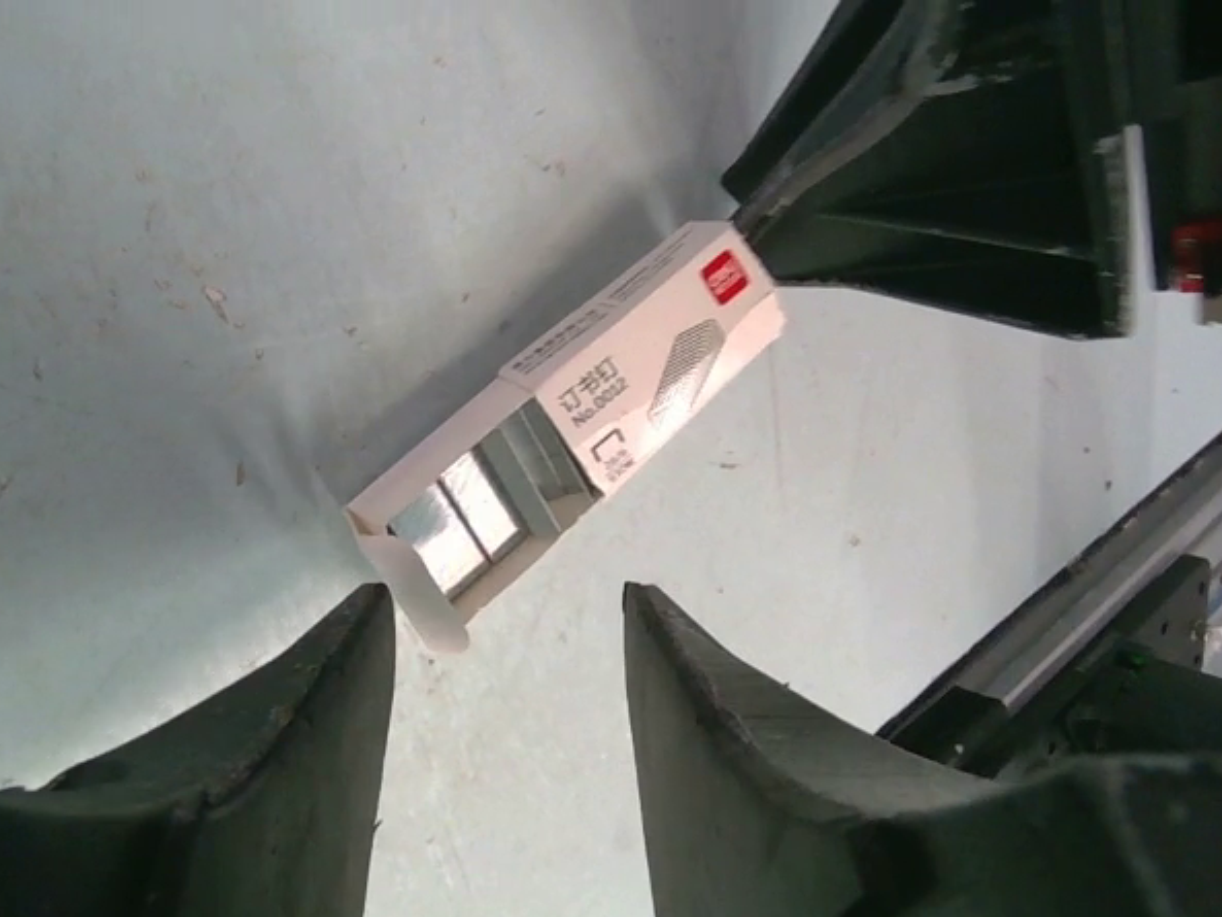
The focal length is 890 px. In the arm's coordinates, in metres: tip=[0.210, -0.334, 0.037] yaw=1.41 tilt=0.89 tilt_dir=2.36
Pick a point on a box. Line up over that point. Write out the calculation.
Box: at (604, 386)
Where the gripper would land: (443, 575)
Offset right in the image ≈ 0.031 m
Offset up in the image ≈ 0.034 m
Image right, in the arm's axes = (cos(yaw), sin(yaw)) = (cos(1.41), sin(1.41)) = (0.160, 0.987)
Image up, in the arm's axes = (-sin(yaw), cos(yaw)) = (-0.987, 0.160)
Move = offset right · image right + offset up · image up = 0.031 · (0.160, 0.987) + 0.034 · (-0.987, 0.160) = (-0.029, 0.036) m
Goal = tip + move = (0.210, -0.334) + (-0.029, 0.036) = (0.181, -0.298) m
Distance to move = √((-0.029)² + 0.036²) = 0.046 m
Already lined up (within 0.02 m)? 0.046 ≥ 0.02, so no
